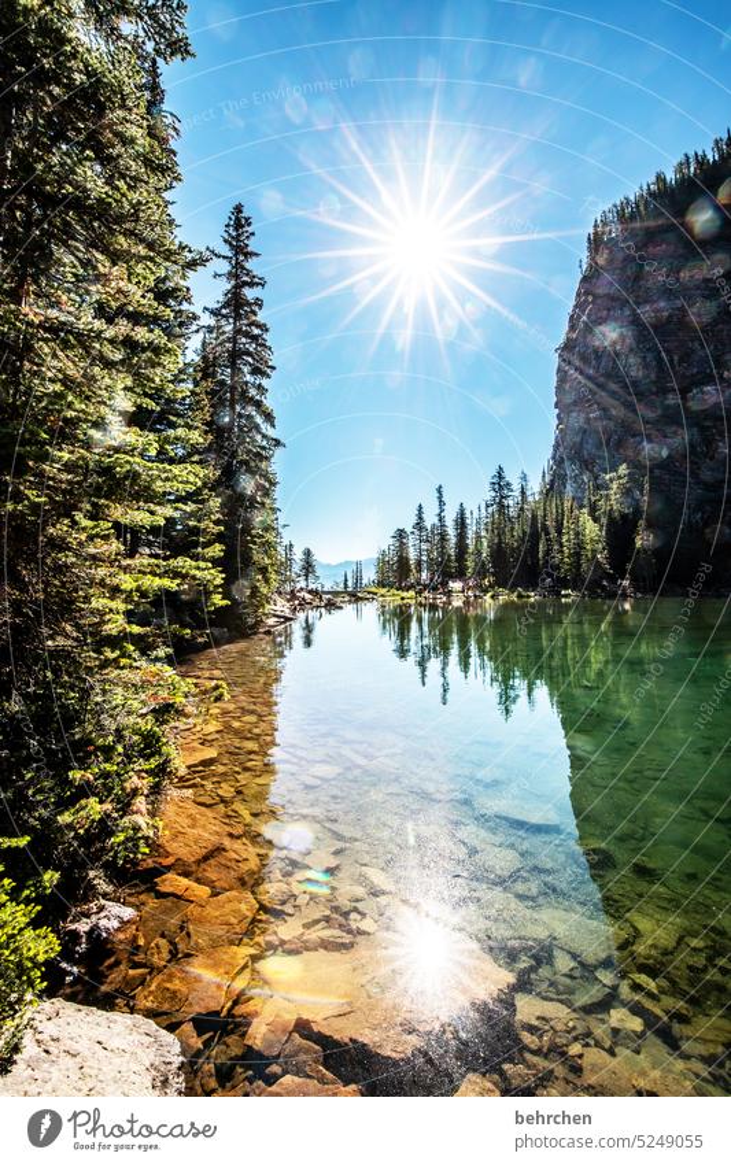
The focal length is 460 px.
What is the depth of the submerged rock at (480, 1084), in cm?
346.1
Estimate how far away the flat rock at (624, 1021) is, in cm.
406.2
